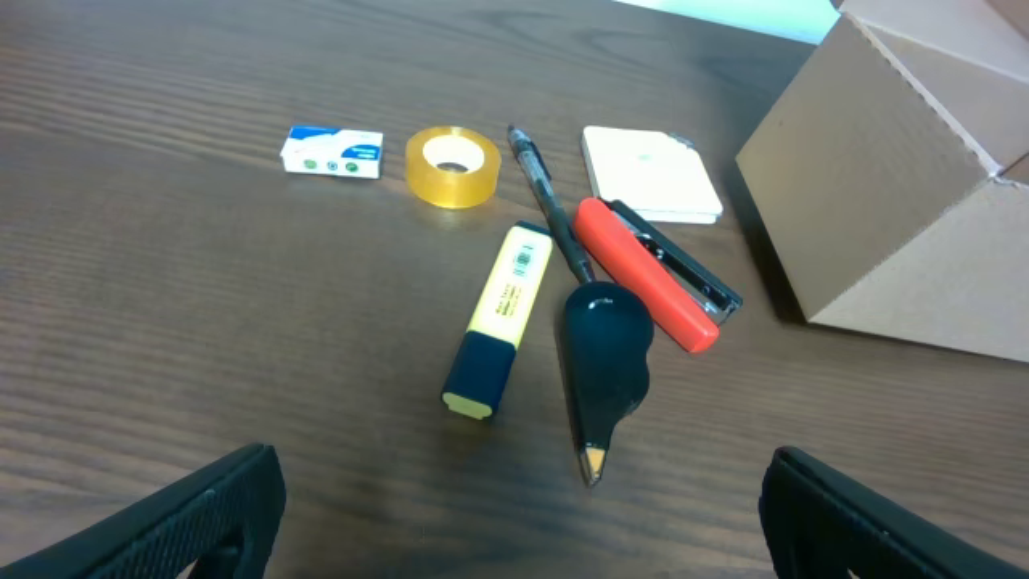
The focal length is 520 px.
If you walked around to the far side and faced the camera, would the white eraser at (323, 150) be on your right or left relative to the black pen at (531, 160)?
right

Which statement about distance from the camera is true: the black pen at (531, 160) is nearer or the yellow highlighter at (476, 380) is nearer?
the yellow highlighter is nearer

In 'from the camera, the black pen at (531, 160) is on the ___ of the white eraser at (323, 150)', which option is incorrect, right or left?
left

